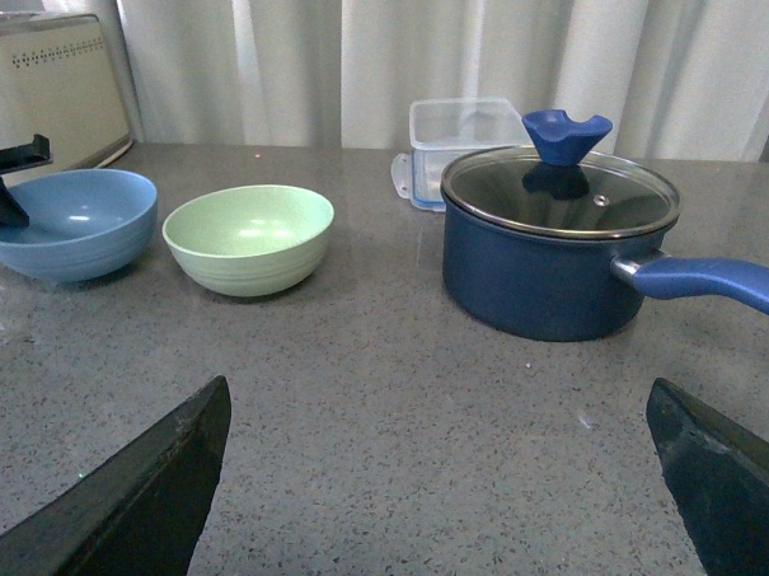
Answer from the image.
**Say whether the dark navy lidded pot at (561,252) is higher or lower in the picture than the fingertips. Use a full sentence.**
In the picture, the dark navy lidded pot at (561,252) appears higher than the fingertips.

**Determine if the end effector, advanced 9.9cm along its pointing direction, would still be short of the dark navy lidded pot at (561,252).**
yes

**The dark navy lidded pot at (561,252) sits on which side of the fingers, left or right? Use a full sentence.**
Horizontally, the dark navy lidded pot at (561,252) is offset from the gripper to the right.

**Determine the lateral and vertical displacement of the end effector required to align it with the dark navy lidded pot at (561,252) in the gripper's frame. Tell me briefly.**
It's 10.0cm right and 7.6cm down in the gripper's frame.

